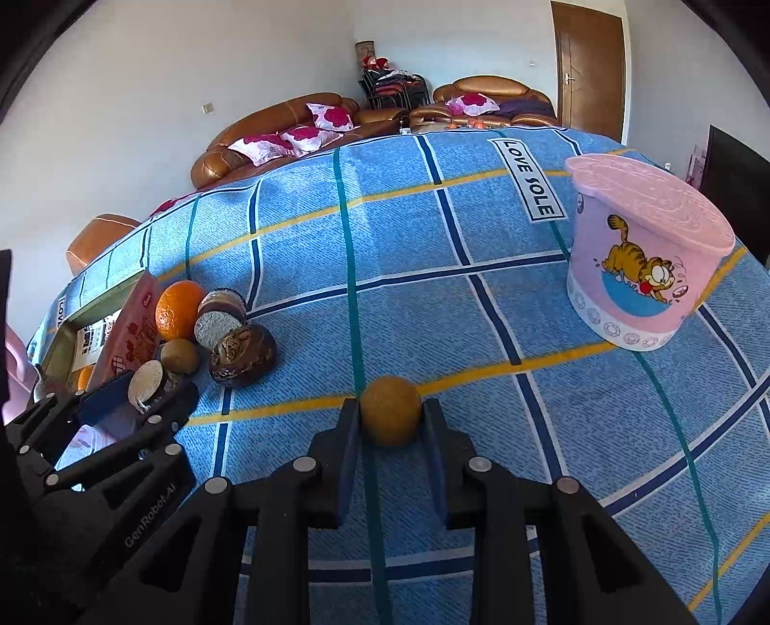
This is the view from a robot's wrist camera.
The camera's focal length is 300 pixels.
If the camera may only move in a straight line, which of the dark brown wrinkled fruit at (244, 355) or the cartoon cat is the shorter trip to bump?
The cartoon cat.
Putting the small round yellow-green fruit at (391, 402) into the spot the cartoon cat currently occupies means moving it which way in the image, left or right?
Right.
Measuring distance in pixels from the image's bottom edge, which of the cartoon cat or the dark brown wrinkled fruit at (244, 355) is farther?
The cartoon cat.
Tracing a straight line with your finger from the dark brown wrinkled fruit at (244, 355) toward the cartoon cat, do you move left or right?
Right.
To line the dark brown wrinkled fruit at (244, 355) up vertically with the small round yellow-green fruit at (391, 402) in the picture, must the dark brown wrinkled fruit at (244, 355) slide to the left?
No.
